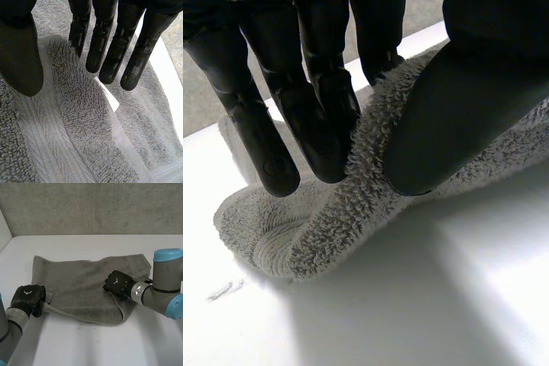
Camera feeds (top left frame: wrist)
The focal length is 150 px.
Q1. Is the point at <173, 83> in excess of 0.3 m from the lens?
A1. Yes

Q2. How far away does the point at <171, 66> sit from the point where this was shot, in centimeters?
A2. 57.8 cm

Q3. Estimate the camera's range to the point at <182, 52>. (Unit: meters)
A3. 0.588 m

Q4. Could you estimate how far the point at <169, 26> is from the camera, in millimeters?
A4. 648 mm

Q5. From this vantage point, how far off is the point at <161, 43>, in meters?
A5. 0.621 m

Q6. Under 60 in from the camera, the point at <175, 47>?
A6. Yes

